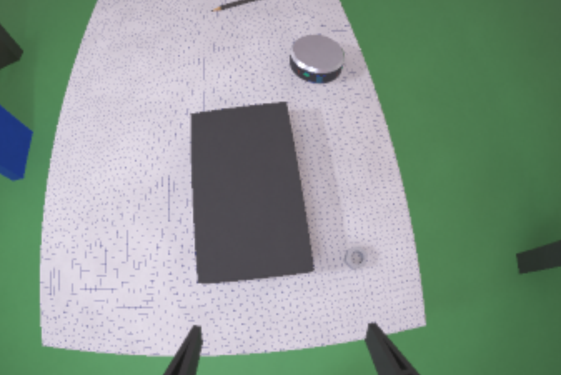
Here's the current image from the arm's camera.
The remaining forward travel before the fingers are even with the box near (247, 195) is 0.257 m.
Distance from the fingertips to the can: 0.414 m.
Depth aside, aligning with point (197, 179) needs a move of 0.086 m to the left and 0.010 m up.
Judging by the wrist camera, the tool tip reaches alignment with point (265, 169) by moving up.
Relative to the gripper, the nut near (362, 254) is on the right.
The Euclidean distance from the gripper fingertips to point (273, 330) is 0.261 m.
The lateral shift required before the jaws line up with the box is 0.025 m to the left.
